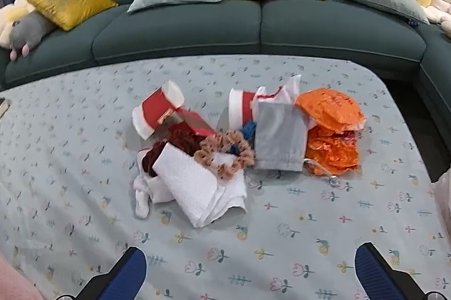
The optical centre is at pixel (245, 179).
Determine the 3D coordinates of the scrunchie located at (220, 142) in the camera frame, defined as x forward, y left, z up, and express them in millimetres.
Answer: [343, 37, 40]
What is the position of the grey pouch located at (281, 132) in millimetres, measured from the camera along the axes x forward, y left, z up?
Answer: [345, -44, 53]
